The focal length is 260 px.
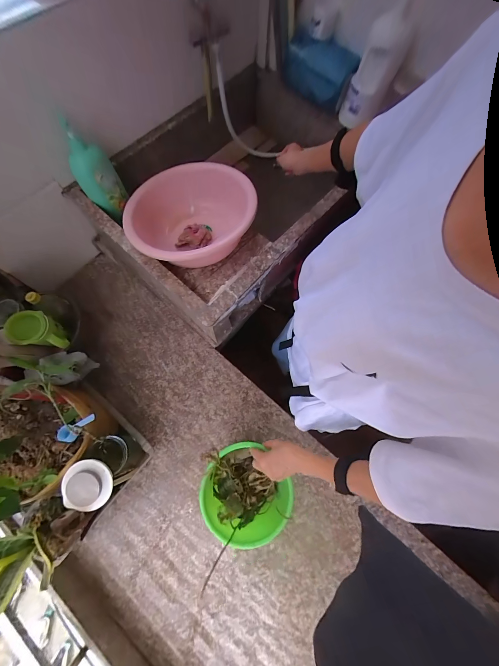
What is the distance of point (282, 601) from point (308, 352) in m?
0.726

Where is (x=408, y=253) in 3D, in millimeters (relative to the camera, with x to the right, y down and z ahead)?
(139, -69, 228)

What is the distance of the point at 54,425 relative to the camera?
63.1 centimetres

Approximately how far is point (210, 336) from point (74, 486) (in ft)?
1.619

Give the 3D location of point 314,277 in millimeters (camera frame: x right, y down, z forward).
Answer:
(100, -85, 404)

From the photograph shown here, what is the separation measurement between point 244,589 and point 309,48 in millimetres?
1577

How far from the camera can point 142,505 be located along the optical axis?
28.96 inches

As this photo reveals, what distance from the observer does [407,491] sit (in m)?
0.345

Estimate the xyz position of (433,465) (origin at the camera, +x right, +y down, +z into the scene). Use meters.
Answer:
(0.215, 0.155, 0.302)

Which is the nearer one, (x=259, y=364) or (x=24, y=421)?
(x=24, y=421)

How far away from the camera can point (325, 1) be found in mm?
754

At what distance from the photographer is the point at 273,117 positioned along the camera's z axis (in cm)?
96.2

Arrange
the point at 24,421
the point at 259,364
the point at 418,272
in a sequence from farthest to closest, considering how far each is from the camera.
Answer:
the point at 259,364, the point at 24,421, the point at 418,272

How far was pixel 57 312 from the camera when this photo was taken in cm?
75.0

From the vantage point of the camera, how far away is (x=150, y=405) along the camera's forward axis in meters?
0.810

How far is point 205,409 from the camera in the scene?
82.1 cm

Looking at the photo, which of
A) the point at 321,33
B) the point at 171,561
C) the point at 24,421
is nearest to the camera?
the point at 24,421

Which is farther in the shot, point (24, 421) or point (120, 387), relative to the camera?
point (120, 387)

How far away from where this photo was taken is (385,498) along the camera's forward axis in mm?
371

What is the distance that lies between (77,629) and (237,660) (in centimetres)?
39.1

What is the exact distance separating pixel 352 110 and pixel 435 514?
1046 millimetres

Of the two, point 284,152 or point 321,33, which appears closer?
point 284,152

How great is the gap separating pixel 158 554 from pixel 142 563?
0.047 metres
